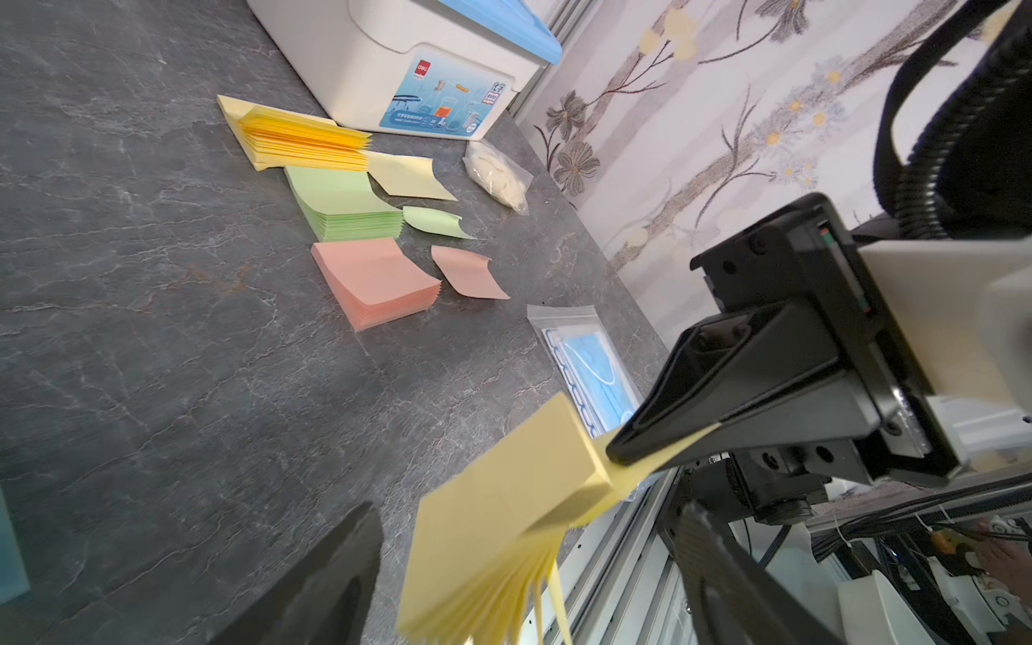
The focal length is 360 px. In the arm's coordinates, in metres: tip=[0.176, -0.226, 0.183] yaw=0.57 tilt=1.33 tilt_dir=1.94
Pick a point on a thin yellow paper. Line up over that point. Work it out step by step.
Thin yellow paper: pixel (403, 173)
Where the gripper would land: (473, 546)
Gap right in the image ~ -0.061 m
Gap up in the image ~ 0.389 m
Image right, in the arm's axes = (cos(yaw), sin(yaw)) = (cos(0.57), sin(0.57)) = (0.842, 0.540)
Image up, in the arm's axes = (-sin(yaw), cos(yaw)) = (-0.540, 0.842)
Move = gap right * image right + gap up * image up = -0.061 * (0.842, 0.540) + 0.389 * (-0.540, 0.842) = (-0.261, 0.295) m
Goal = tip + move = (0.176, -0.226) + (-0.261, 0.295) = (-0.085, 0.069) m
Distance to move = sqrt((-0.261)**2 + 0.295**2) = 0.394 m
Already lined up (within 0.02 m)? 0.394 >= 0.02, so no
